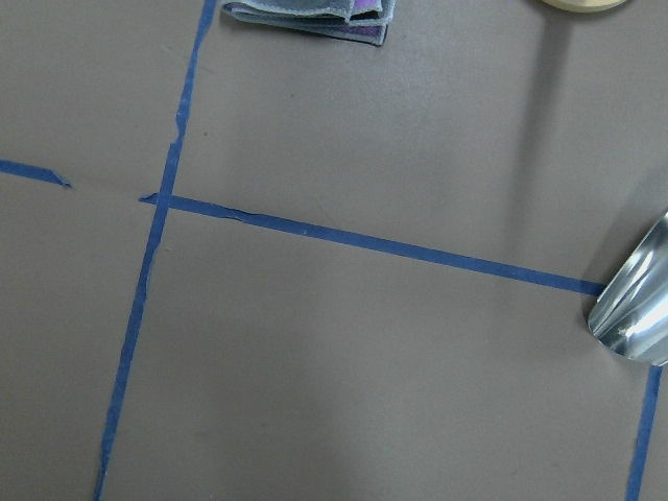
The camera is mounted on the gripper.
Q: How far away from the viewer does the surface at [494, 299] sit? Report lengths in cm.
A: 37.4 centimeters
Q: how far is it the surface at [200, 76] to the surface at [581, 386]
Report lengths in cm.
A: 38.3 centimeters
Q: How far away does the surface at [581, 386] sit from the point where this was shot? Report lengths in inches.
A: 14.6 inches
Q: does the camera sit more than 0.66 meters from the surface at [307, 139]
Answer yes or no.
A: No
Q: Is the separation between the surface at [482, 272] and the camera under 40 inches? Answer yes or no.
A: Yes
